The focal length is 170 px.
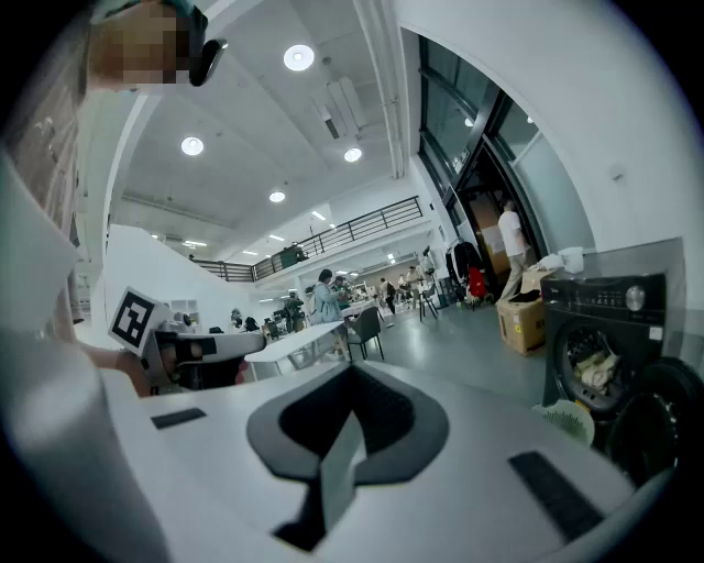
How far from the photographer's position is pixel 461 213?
11.099 ft

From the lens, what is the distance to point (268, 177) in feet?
13.792

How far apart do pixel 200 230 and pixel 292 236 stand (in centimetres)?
345.1

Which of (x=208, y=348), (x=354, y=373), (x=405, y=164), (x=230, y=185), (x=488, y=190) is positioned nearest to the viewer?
(x=354, y=373)

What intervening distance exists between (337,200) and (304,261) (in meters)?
2.657

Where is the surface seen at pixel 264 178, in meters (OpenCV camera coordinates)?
(-2.610, -3.041, 4.180)

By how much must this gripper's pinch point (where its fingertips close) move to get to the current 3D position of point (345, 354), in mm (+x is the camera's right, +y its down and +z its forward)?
(-70, 1033, 2147)

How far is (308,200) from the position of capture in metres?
5.704

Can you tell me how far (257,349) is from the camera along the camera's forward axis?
0.582ft

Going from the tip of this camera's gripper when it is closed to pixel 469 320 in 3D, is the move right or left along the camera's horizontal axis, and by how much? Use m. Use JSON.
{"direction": "right", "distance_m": 2.092}

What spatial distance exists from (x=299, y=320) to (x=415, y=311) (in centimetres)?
350.7

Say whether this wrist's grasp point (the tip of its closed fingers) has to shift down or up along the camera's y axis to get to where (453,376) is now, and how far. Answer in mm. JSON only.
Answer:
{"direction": "down", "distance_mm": 927}

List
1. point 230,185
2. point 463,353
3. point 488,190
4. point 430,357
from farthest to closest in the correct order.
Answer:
point 230,185 → point 488,190 → point 430,357 → point 463,353

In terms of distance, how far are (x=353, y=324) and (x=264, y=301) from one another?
4731 mm

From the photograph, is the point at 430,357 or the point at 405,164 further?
the point at 405,164

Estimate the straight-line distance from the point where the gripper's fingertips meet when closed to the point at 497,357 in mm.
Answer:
2056

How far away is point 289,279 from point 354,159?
4643 millimetres

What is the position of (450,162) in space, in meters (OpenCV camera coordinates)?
(2.201, -2.608, 2.876)

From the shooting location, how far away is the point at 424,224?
5.056 meters

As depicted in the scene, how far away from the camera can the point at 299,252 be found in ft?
19.620

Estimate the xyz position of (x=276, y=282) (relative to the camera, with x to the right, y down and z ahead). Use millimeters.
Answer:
(-2827, 98, 5930)

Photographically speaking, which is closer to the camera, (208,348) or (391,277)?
(208,348)

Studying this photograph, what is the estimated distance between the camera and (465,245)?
301.2cm

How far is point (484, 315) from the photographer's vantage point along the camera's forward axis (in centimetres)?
242.9

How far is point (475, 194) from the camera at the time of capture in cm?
275.8

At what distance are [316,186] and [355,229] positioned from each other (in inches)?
81.12

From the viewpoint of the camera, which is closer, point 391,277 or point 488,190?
point 488,190
